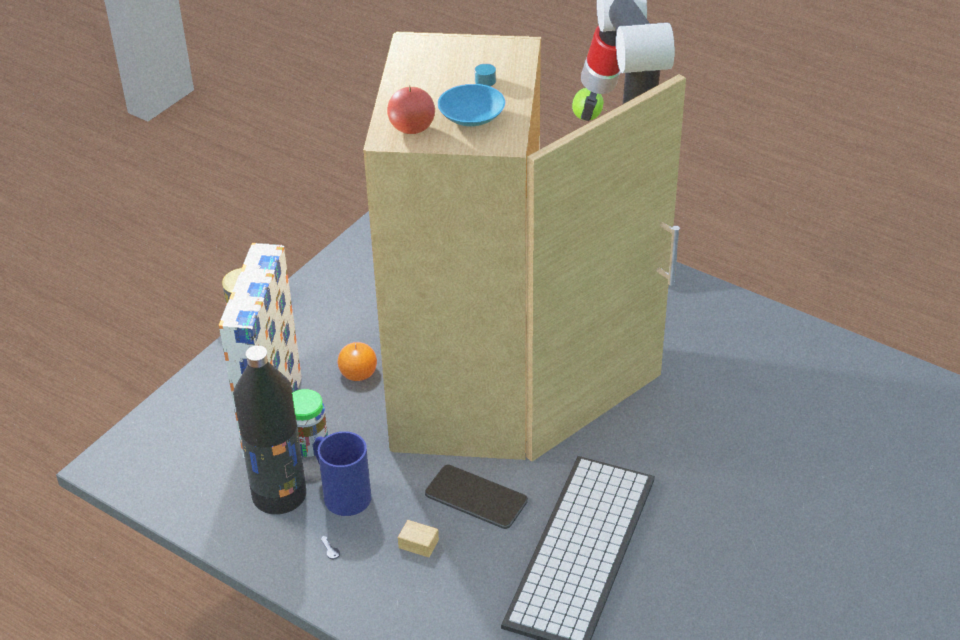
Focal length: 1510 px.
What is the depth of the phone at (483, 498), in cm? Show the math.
Actual size ≈ 15.3 cm
Opposite edges: (433, 479), (519, 513)
Apparent size = √((519 − 433)² + (513 − 479)²) = 92 px
Distance from the camera = focal length × actual size ÷ apparent size = 1510 × 15.3 ÷ 92 = 251.1 cm
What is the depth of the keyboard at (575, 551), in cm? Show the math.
Actual size ≈ 12.8 cm
Opposite edges: (541, 537), (618, 568)
Apparent size = √((618 − 541)² + (568 − 537)²) = 83 px
Distance from the camera = focal length × actual size ÷ apparent size = 1510 × 12.8 ÷ 83 = 232.9 cm
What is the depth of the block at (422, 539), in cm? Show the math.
Actual size ≈ 5.8 cm
Opposite edges: (400, 533), (435, 544)
Apparent size = √((435 − 400)² + (544 − 533)²) = 37 px
Distance from the camera = focal length × actual size ÷ apparent size = 1510 × 5.8 ÷ 37 = 236.7 cm
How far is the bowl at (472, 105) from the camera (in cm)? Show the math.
Actual size ≈ 9.5 cm
Opposite edges: (437, 105), (504, 105)
Apparent size = 504 − 437 = 67 px
Distance from the camera = focal length × actual size ÷ apparent size = 1510 × 9.5 ÷ 67 = 214.1 cm
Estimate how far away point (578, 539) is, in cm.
232.8
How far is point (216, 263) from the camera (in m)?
4.057
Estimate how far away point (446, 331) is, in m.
2.300
